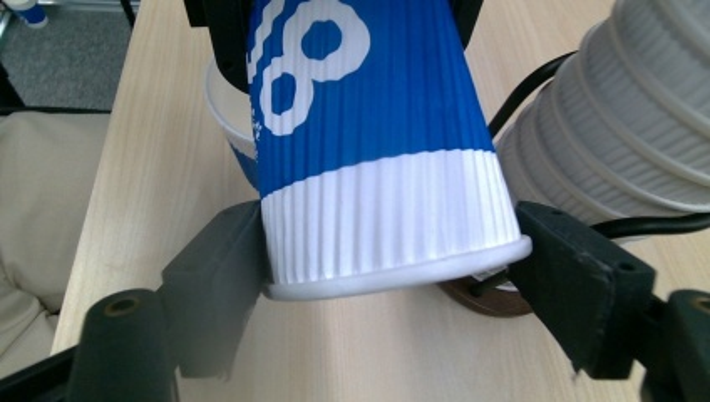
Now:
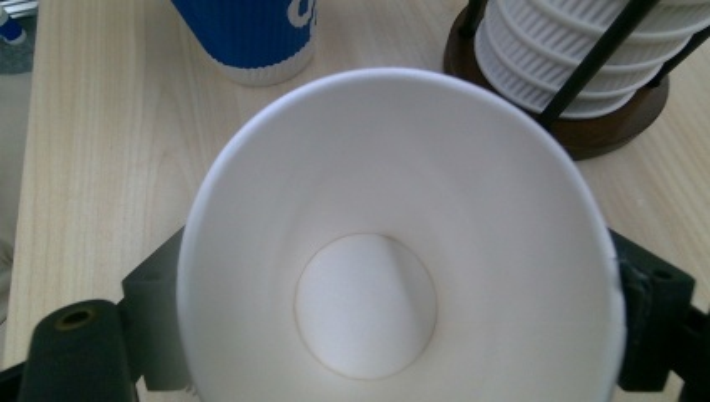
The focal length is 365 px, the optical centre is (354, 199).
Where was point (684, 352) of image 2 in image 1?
on the gripper
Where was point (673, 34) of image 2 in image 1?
hidden
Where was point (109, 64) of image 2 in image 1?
[164, 159]
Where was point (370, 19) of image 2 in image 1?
hidden
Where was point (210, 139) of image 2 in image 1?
hidden
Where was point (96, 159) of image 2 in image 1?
[140, 241]
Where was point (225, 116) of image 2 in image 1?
hidden
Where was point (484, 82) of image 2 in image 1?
hidden
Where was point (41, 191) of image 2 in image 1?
[91, 260]
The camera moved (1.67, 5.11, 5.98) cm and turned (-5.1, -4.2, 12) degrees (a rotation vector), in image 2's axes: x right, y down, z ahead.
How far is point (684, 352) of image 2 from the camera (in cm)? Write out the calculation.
In image 1: it moves with the camera, so can't triangulate
Estimated depth ≈ 6.2 cm
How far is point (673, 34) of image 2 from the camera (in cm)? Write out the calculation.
In image 1: hidden, so can't triangulate
Estimated depth ≈ 12.1 cm
